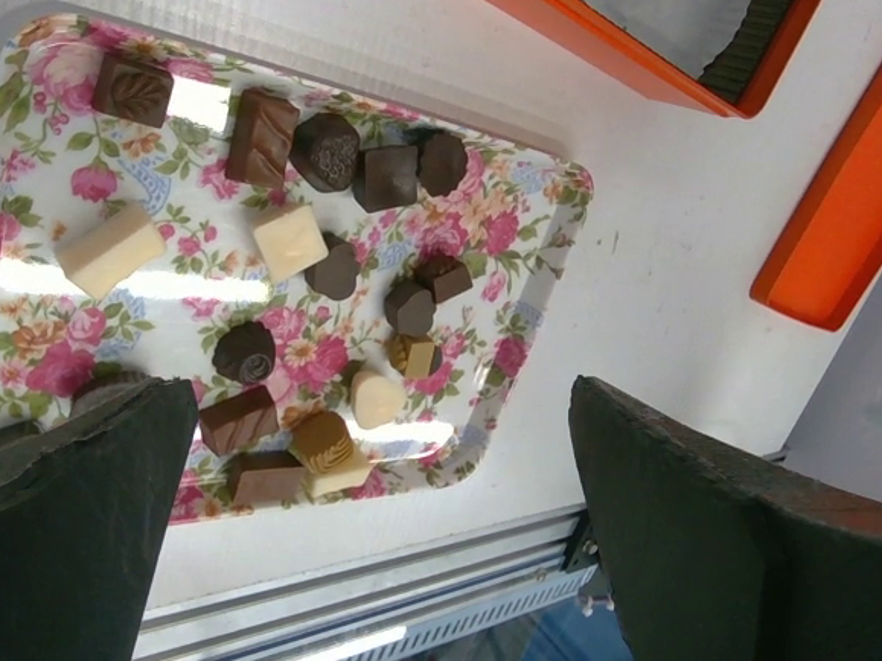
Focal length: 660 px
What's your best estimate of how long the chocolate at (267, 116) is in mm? 34mm.
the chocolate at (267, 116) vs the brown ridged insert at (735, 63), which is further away The brown ridged insert.
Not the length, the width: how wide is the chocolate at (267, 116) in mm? 22mm.
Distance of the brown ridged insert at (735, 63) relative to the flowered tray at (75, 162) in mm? 333mm.
